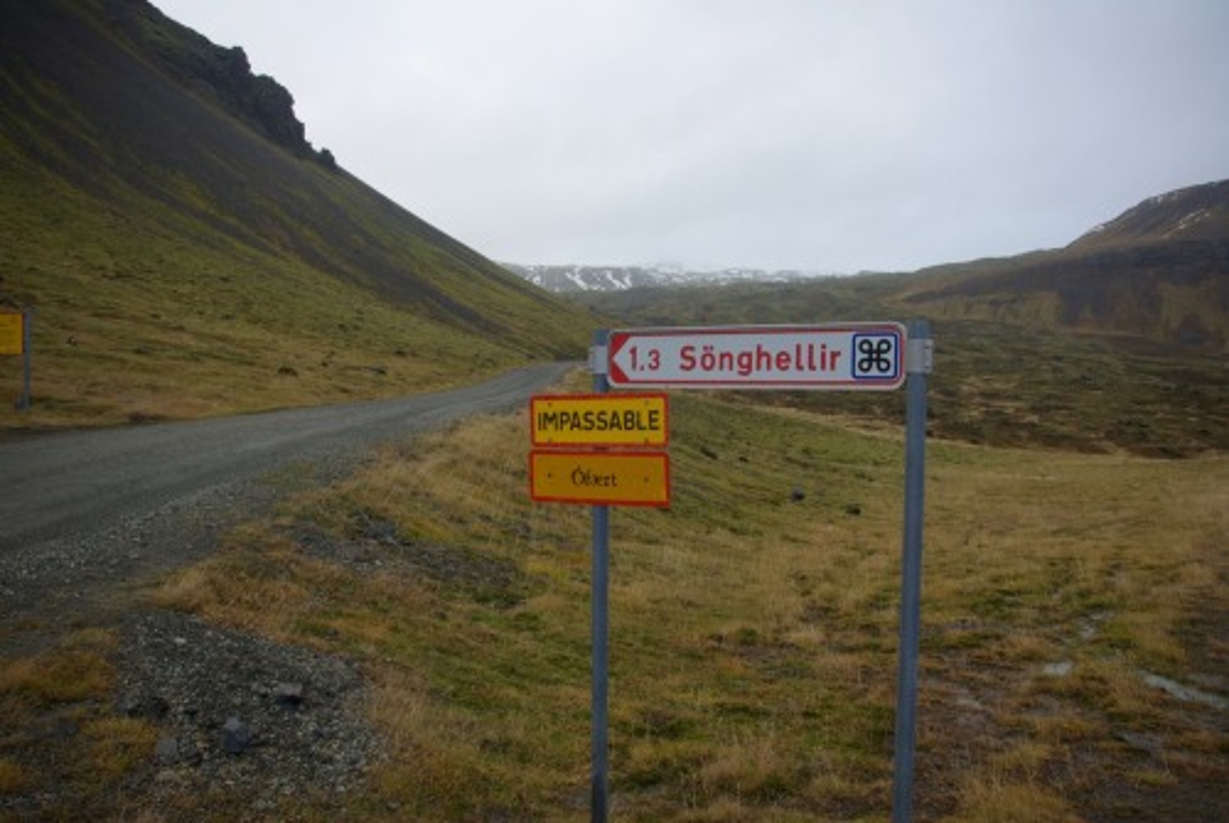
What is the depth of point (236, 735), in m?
6.285
